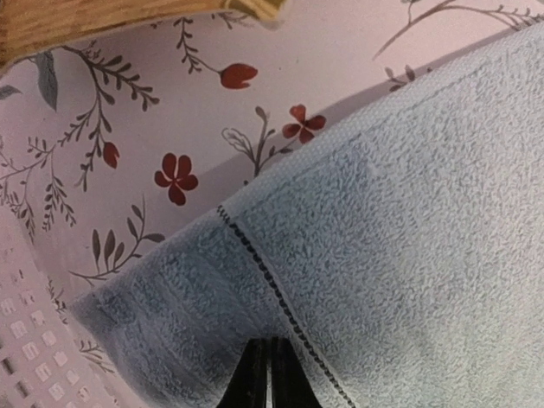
The z-distance from the camera to the spot at pixel (x=369, y=341) is 8.7 cm.
Seen from the camera, of the spot at pixel (x=488, y=180) and the spot at pixel (x=62, y=94) the further one is the spot at pixel (x=62, y=94).
The spot at pixel (x=245, y=86) is at a depth of 8.6 cm.
Measured from the camera, the spot at pixel (x=258, y=289) is 9.5 cm away.
From the lens, the spot at pixel (x=226, y=352) is about 10.1 cm away.
The actual distance between the spot at pixel (x=226, y=352) and the spot at pixel (x=258, y=289) is close to 3.1 cm.
